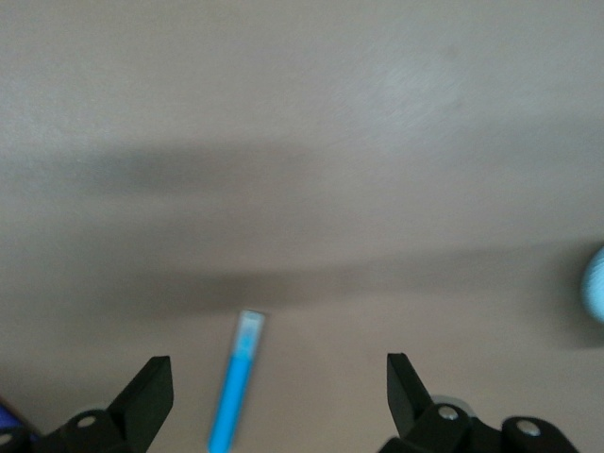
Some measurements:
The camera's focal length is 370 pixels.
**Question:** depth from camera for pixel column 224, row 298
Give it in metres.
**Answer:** 0.272

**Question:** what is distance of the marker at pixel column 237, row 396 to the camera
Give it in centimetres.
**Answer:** 27.7

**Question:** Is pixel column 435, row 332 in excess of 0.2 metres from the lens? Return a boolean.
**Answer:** true

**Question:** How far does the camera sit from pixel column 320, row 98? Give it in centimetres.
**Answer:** 24.0

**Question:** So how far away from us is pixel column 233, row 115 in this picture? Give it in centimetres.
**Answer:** 24.1

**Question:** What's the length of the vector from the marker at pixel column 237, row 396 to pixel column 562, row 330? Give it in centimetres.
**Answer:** 26.0

